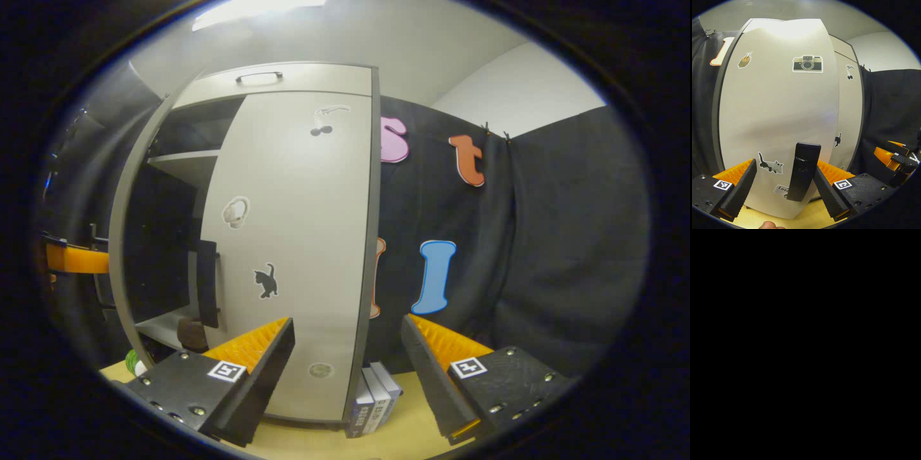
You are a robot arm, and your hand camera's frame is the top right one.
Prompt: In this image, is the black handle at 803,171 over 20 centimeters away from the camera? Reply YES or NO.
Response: NO

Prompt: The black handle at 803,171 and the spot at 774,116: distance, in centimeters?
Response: 9.8

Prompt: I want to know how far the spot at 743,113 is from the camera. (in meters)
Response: 0.138

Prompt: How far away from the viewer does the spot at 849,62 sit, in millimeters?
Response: 356

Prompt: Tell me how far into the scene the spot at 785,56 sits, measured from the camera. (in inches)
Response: 5.3

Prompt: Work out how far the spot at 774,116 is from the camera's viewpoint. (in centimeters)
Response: 13.5

